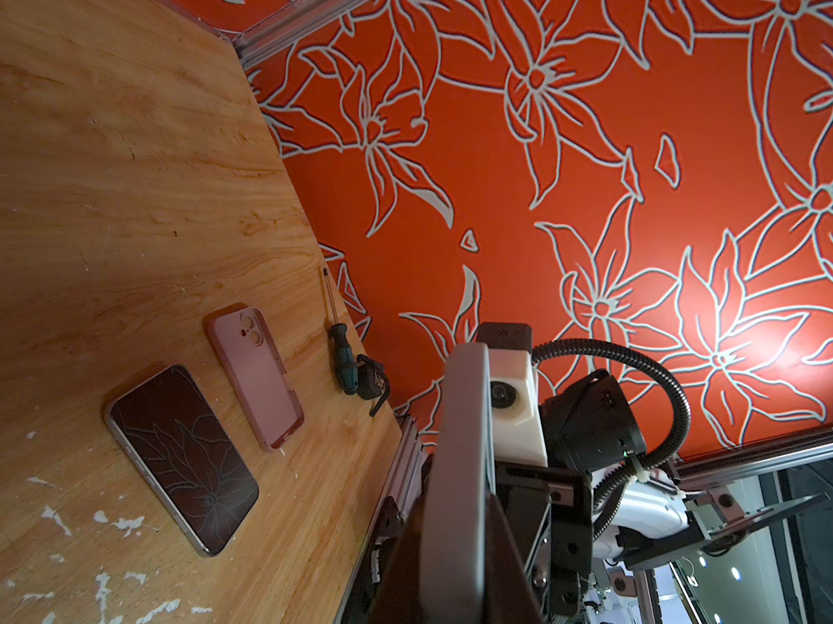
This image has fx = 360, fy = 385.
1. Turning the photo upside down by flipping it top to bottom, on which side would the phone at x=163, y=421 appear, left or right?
left
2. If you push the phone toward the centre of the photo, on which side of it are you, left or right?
left
